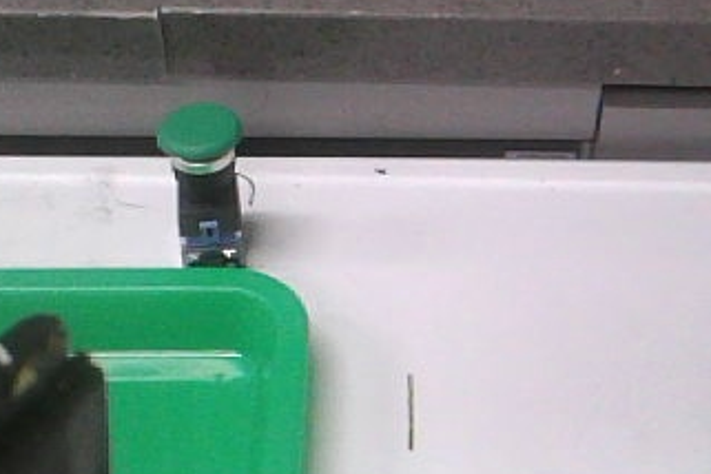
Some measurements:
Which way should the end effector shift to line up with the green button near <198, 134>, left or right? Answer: left
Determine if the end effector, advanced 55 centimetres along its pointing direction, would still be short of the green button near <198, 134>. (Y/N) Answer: N
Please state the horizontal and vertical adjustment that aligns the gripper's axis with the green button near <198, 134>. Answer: 9.0 centimetres to the left; 12.1 centimetres down
